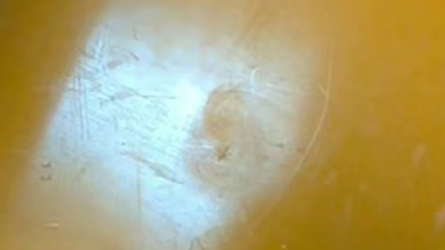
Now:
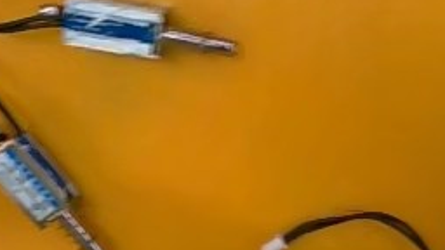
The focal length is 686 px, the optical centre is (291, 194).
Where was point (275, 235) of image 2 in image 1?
out of view
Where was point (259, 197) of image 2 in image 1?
out of view
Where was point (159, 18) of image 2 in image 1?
out of view
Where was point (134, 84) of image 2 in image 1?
out of view
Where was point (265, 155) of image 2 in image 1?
out of view
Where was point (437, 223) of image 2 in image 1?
out of view
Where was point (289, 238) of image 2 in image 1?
out of view
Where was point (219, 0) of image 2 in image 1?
out of view
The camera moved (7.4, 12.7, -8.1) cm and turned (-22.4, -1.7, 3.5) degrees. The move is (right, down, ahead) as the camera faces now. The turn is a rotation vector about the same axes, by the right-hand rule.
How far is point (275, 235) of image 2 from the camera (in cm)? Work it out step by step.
Match in image 1: out of view, so can't triangulate
Depth ≈ 24.5 cm
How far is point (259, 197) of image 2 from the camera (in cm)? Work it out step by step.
Match in image 1: out of view, so can't triangulate
Depth ≈ 24.1 cm
